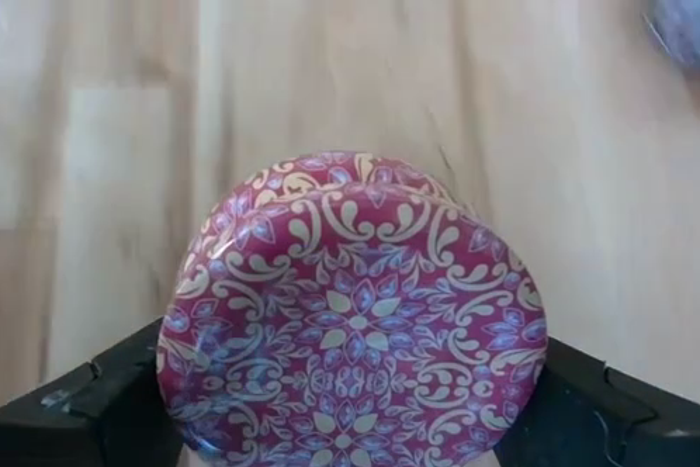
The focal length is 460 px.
Question: How far is the pink patterned cup at <352, 331> from my fingertips?
Answer: Around 42 millimetres, I'd say.

